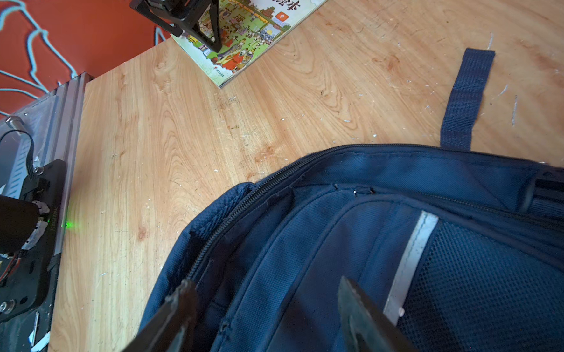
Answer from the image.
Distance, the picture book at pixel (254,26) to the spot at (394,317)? about 39.2 centimeters
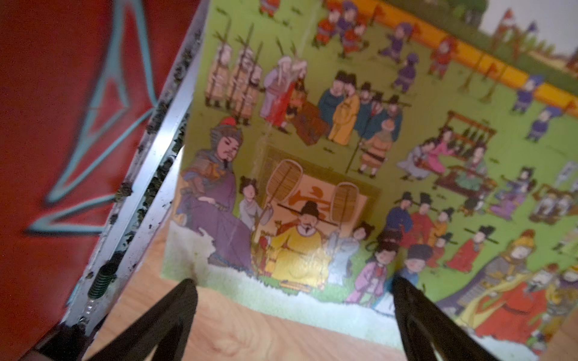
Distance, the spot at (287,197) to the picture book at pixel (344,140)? about 3.1 centimeters
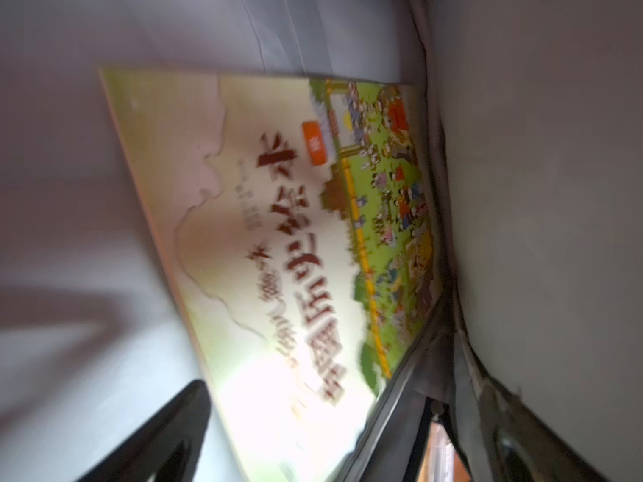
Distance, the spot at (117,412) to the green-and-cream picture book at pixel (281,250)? about 8.1 centimeters
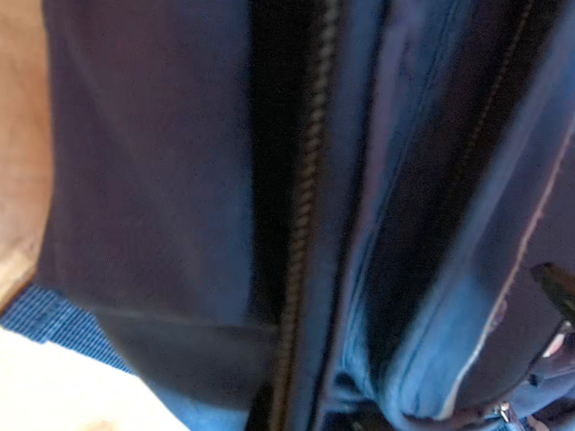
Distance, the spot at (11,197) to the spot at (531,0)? about 13.4 centimeters
